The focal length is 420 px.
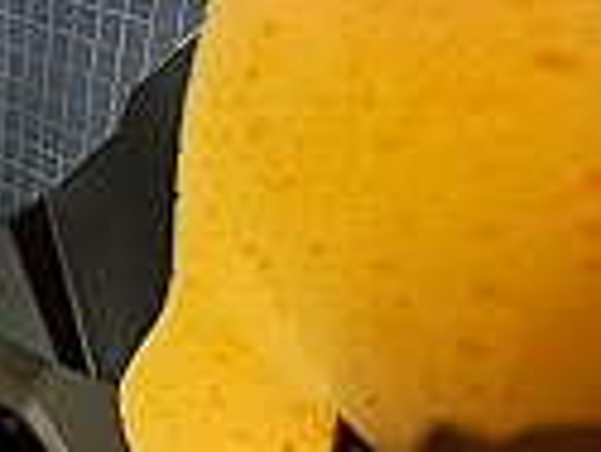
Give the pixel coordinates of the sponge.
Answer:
(435, 209)

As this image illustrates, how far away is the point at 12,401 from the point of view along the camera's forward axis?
241 millimetres

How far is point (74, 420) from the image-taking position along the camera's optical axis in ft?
0.842

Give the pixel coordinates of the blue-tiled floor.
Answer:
(26, 103)

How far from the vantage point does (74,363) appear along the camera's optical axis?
0.428m

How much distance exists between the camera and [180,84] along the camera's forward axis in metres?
0.299

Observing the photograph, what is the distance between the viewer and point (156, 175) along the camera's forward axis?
0.336 metres

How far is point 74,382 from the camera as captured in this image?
26.6 cm

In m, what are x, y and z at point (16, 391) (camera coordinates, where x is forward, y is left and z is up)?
(0.242, 0.162, -0.095)

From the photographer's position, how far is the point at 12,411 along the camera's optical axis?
24.4 centimetres

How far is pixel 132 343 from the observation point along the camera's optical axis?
1.302ft
